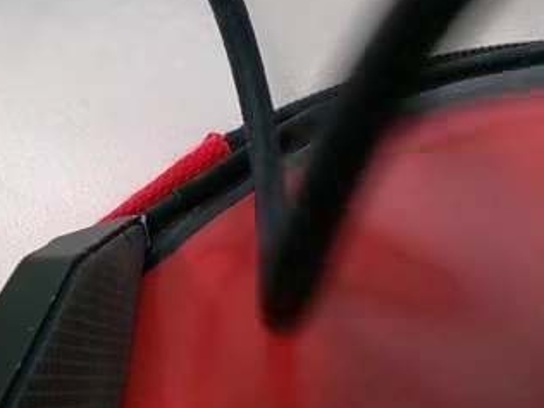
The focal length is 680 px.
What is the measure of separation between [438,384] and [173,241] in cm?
4.4

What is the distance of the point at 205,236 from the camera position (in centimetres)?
10.4

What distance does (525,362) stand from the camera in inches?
3.69

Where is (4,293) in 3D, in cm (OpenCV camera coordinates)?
(-2.8, 0.9, 7.3)

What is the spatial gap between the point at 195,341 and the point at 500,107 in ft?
0.21

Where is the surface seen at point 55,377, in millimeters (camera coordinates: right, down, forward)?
(-22, 17, 70)

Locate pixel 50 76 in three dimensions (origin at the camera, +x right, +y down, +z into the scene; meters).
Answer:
(-0.043, -0.025, 0.134)

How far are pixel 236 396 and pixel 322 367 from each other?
1.2cm

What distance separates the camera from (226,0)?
0.13 meters

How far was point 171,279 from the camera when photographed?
0.10 meters

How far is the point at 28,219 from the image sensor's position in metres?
0.12

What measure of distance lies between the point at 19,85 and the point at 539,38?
10.5cm

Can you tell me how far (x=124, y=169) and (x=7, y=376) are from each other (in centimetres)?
6.3

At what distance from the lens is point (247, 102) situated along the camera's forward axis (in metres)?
0.12

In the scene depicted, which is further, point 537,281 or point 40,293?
point 537,281

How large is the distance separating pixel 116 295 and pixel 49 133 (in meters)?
0.05

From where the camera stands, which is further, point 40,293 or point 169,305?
point 169,305

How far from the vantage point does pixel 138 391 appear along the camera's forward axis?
91 millimetres

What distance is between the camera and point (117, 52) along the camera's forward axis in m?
0.14

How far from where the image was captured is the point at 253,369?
0.09 metres
